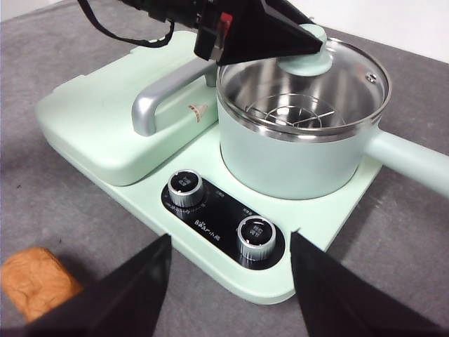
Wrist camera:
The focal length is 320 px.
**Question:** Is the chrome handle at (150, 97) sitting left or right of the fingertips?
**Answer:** Left!

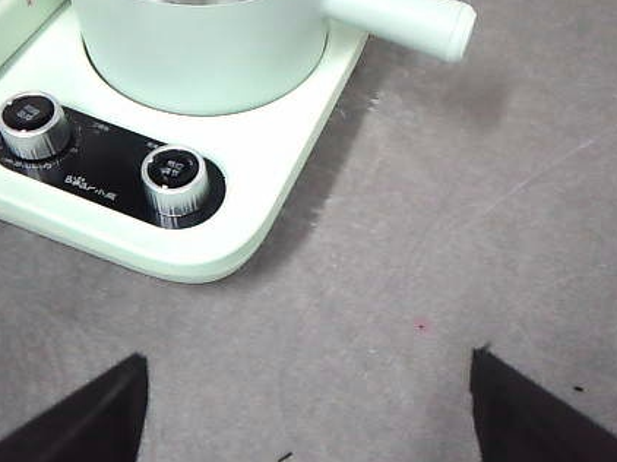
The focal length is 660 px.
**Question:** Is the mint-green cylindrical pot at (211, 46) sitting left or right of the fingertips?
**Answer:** Left!

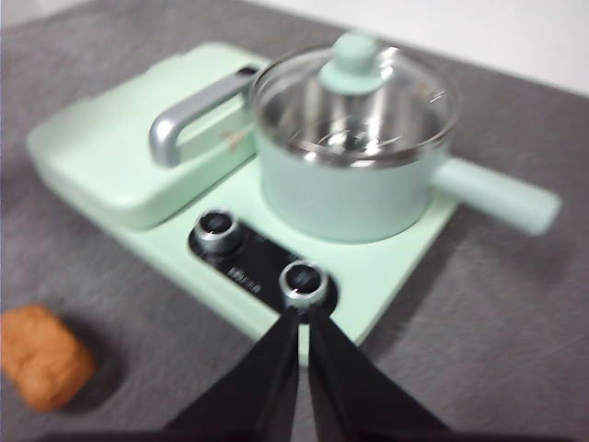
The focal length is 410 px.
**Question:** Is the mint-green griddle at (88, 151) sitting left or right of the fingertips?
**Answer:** Left!

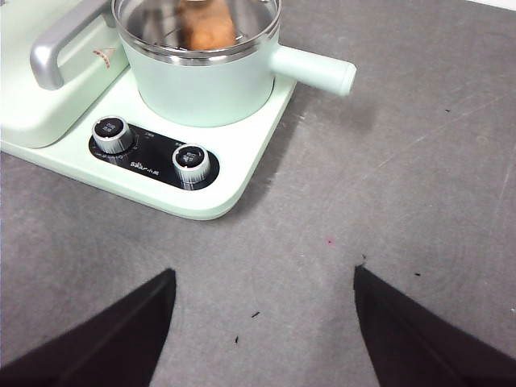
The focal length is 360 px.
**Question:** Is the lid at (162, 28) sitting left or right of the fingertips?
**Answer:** Left!

